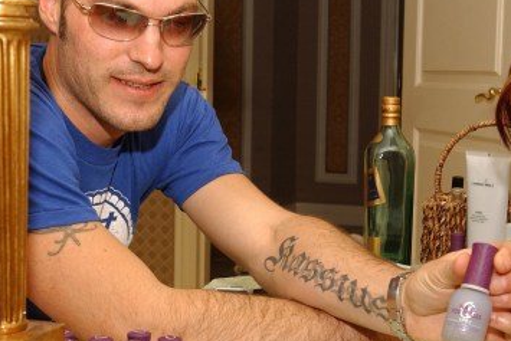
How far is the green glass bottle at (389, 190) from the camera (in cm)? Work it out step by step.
Edge pixels: (389, 96), (389, 260)
True size ≈ 33.2 cm
Size in pixels = 260 − 96 = 164 px
Focal length ≈ 960 px
Distance from the camera = focal length × true size ÷ size in pixels = 960 × 33.2 ÷ 164 = 194.3 cm
